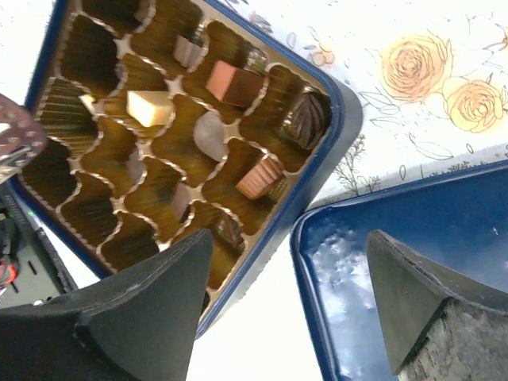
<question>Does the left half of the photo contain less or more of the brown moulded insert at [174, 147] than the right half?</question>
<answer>more</answer>
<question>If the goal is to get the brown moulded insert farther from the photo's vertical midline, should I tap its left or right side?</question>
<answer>right</answer>
